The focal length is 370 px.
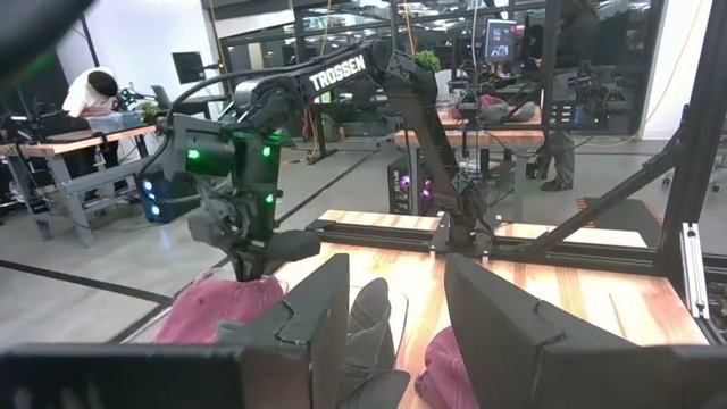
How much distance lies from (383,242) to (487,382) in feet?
2.541

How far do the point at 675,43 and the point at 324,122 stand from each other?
4218 millimetres

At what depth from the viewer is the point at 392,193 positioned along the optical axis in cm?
295.3

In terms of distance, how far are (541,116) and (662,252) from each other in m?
1.580

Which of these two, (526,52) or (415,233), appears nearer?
(415,233)

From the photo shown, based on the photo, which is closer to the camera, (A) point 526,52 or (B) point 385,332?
(B) point 385,332

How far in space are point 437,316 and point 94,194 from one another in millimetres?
3899

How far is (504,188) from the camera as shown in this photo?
3.049 m

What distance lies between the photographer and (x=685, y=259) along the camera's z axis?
0.591 meters

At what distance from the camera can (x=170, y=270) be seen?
8.331 feet

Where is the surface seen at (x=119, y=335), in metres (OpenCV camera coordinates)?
(-1.289, 0.668, 1.907)

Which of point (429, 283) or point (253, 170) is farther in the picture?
point (429, 283)

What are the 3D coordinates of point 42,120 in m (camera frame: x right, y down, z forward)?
(-2.517, -0.679, 2.832)

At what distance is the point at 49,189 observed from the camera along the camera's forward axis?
316.4 cm

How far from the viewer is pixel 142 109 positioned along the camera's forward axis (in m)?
3.410

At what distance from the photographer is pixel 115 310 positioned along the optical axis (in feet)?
6.958

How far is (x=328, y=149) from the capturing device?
220.68 inches

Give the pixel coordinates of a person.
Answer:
(85, 93)
